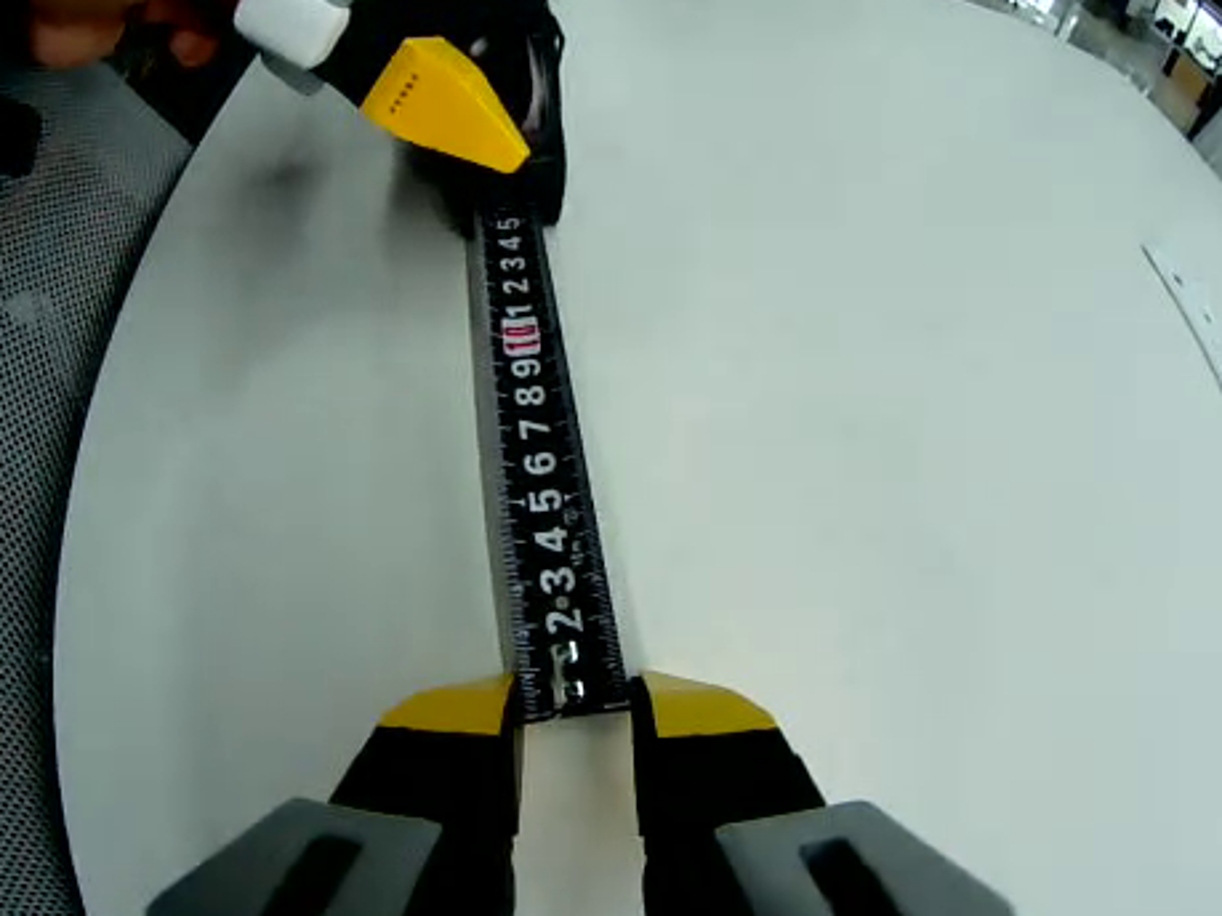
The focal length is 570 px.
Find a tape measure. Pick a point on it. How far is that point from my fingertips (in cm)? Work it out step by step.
Where the fingertips would meet: pixel (578, 670), depth ≈ 12.5 cm
Tape measure: pixel (560, 621), depth ≈ 12.0 cm
Forward = object depth - fingertip depth = 12.0 - 12.5 = -0.5 cm
Right of the fingertips ≈ -0.4 cm
Down from the fingertips ≈ -1.5 cm
Straight-line distance = √(forward² + right² + down²) = √((-0.5)² + (-0.4)² + (-1.5)²) = 1.6 cm
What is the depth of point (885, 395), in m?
0.162
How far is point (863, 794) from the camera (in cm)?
10.6
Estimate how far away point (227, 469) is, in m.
0.156
